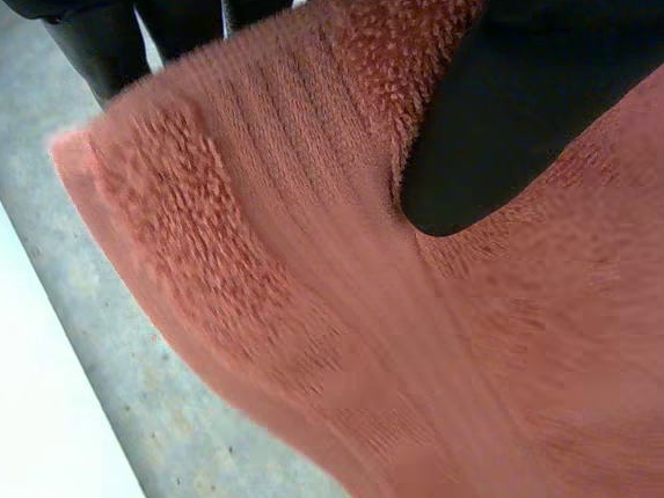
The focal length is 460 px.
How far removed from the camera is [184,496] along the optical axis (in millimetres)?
536

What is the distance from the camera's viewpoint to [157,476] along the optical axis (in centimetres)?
54.7

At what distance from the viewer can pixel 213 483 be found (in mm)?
533

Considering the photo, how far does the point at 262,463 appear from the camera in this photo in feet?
1.731

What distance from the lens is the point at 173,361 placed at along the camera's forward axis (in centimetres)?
58.3

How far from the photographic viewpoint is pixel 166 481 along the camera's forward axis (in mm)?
543

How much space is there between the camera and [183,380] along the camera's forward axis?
1.890 feet

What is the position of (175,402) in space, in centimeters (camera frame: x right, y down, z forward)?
(-19.8, 19.4, 57.1)

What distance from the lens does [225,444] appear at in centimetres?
54.3

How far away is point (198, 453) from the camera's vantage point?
0.545 m
